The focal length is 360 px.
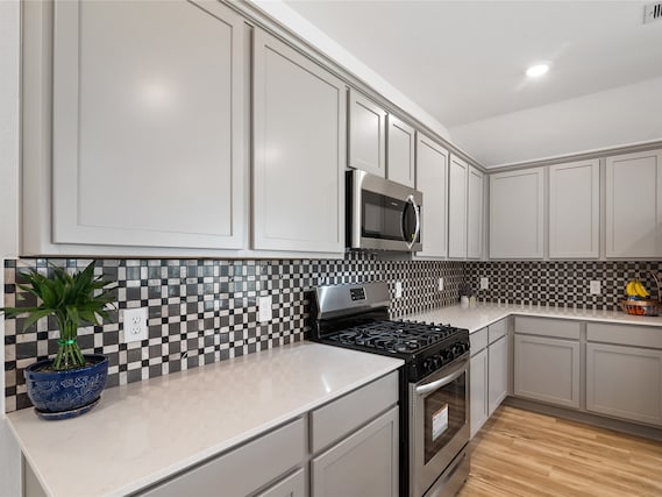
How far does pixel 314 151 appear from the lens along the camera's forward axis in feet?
5.47

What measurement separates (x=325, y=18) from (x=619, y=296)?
3.50 meters

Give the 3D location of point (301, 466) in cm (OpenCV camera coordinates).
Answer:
(-9, 70, 115)

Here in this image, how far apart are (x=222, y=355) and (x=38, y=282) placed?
2.63ft

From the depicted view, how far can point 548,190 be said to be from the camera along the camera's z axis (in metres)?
3.47

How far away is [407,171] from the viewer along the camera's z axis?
2393 mm

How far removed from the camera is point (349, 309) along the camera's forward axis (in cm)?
222

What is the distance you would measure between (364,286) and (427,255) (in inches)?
24.0

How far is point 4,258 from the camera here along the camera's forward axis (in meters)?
1.08

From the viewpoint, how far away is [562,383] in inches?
121

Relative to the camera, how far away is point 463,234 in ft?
10.8

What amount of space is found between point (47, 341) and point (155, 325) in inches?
13.3

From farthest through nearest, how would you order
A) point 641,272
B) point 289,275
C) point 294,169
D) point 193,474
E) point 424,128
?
1. point 641,272
2. point 424,128
3. point 289,275
4. point 294,169
5. point 193,474

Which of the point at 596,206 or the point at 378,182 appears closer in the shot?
the point at 378,182

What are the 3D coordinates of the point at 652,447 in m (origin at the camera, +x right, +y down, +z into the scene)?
(2.40, 1.49, 2.63)

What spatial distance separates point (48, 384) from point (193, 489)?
19.7 inches

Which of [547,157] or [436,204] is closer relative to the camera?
[436,204]

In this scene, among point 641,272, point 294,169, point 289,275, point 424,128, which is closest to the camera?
point 294,169

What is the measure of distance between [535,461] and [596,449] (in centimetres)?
56

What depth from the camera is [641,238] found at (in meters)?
2.99

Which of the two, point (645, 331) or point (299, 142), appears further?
point (645, 331)

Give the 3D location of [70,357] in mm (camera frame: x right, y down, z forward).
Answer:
(-782, 328, 1086)

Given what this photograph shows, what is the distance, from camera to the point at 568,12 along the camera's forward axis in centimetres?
180
